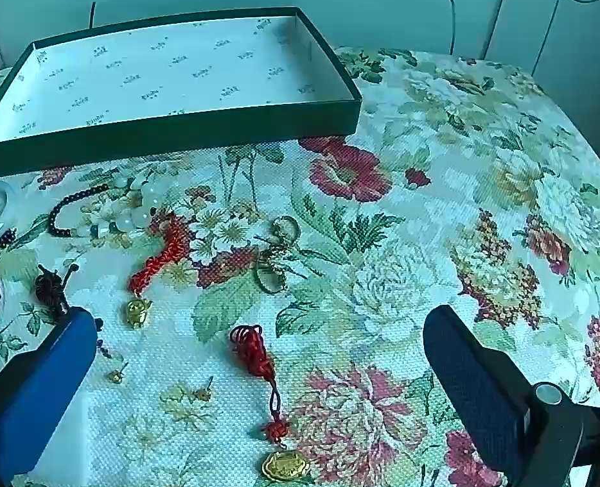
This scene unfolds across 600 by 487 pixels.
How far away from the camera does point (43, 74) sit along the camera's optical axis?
0.358 metres

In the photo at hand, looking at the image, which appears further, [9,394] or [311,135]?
[311,135]

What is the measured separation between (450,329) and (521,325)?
0.173 metres

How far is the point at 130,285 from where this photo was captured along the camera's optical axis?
8.70 inches

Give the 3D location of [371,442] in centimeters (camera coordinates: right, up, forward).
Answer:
(3.8, -10.2, 18.2)

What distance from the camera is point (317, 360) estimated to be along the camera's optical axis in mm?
207

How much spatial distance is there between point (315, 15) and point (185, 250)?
359mm

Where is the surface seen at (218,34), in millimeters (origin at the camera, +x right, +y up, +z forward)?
(-92, 242, 409)

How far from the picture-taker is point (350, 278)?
0.240 m

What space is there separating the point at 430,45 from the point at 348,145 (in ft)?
0.973

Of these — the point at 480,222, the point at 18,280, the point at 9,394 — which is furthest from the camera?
the point at 480,222

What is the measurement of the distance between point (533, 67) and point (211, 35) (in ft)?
1.745

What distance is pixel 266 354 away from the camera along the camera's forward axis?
196 millimetres

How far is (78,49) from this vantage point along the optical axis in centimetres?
37.1

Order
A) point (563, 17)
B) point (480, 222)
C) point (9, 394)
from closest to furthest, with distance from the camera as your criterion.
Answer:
point (9, 394) < point (480, 222) < point (563, 17)

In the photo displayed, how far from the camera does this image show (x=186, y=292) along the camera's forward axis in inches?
8.79

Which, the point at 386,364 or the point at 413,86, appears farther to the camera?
the point at 413,86

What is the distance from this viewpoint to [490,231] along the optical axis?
273 mm

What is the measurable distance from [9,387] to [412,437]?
18.4cm

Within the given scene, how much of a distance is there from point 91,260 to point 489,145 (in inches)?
13.58

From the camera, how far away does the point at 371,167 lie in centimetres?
30.2

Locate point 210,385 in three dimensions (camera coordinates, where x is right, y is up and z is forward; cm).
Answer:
(-4.5, -7.4, 19.3)

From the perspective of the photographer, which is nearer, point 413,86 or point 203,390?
point 203,390
